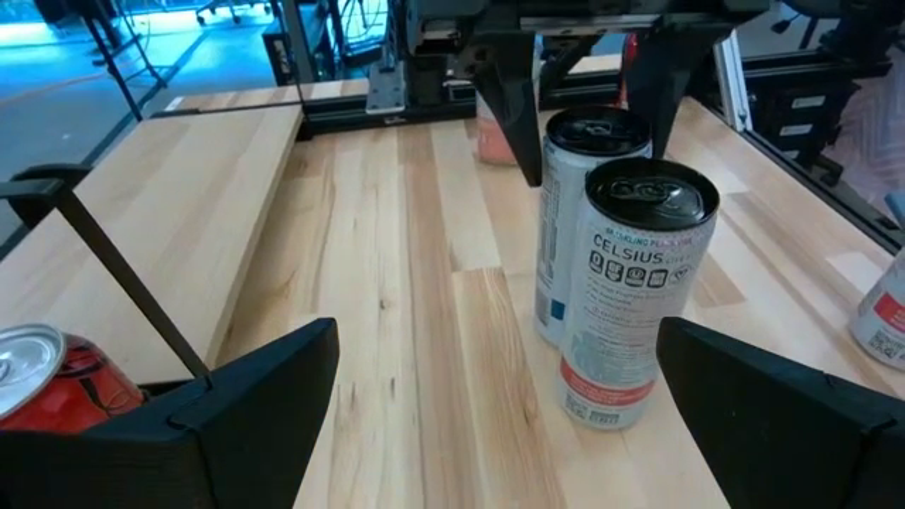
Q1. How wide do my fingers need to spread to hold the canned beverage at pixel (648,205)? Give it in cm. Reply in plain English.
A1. 5.2 centimetres wide.

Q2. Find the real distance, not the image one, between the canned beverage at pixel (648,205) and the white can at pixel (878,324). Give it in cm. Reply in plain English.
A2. The distance is about 25.2 centimetres.

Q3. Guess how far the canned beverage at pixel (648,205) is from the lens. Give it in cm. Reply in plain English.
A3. Looks like 19.8 centimetres.

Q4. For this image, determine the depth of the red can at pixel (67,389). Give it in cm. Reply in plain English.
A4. It's about 18.2 centimetres away.

